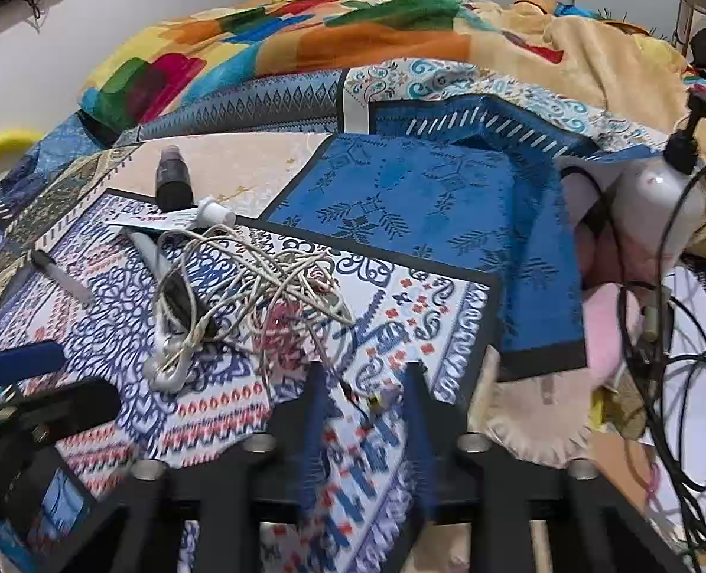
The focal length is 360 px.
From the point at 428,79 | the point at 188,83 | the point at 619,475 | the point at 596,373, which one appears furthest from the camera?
the point at 188,83

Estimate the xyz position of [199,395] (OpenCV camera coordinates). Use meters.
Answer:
(-0.062, 0.044, 0.134)

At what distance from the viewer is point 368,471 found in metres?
0.11

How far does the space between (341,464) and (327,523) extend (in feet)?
0.07

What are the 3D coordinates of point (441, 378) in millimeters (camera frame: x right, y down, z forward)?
(32, 33, 126)

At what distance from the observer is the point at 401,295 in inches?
5.99

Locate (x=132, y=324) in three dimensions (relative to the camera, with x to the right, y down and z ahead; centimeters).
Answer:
(-11.4, 2.0, 16.3)

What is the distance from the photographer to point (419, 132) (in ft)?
0.90

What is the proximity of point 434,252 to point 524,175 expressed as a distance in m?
0.13

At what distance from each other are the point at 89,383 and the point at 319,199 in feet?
0.49

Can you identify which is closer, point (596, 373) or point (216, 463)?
point (216, 463)

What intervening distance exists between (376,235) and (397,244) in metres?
0.01

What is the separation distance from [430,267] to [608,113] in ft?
0.77

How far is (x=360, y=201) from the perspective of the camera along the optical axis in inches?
7.64

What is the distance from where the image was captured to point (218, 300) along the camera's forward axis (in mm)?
164

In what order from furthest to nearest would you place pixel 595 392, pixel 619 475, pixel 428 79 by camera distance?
1. pixel 428 79
2. pixel 595 392
3. pixel 619 475

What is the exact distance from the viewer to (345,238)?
0.585 feet

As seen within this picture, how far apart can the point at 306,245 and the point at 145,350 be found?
95 mm

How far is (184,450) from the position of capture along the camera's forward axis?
4.72 inches

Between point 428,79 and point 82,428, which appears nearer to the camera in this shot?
point 82,428

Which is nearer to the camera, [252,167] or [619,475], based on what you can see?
[619,475]

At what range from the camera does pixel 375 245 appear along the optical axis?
0.17 meters

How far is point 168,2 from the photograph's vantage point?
1.11 meters
